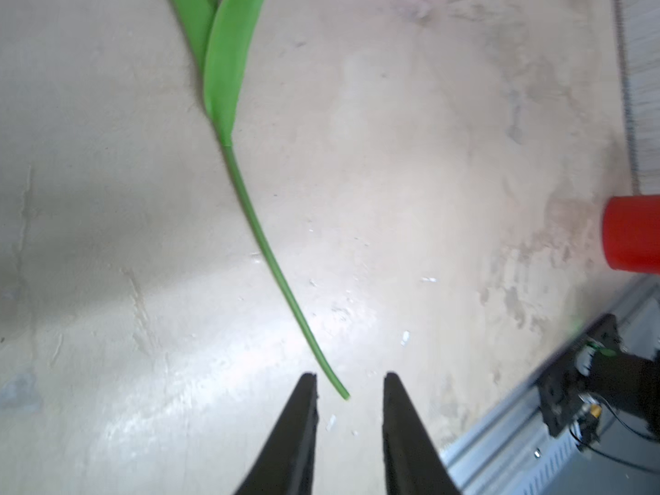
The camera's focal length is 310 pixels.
How far away from the viewer does the stem seen at (226, 148) sit?
Options: 358 millimetres | 177 millimetres
177 millimetres
sideways offset the stem seen at (226, 148) vs gripper
Options: right by 73 millimetres | left by 73 millimetres
left by 73 millimetres
how far is the stem seen at (226, 148) off the gripper line vertically in the hand cam
Options: down by 40 millimetres | up by 40 millimetres
up by 40 millimetres
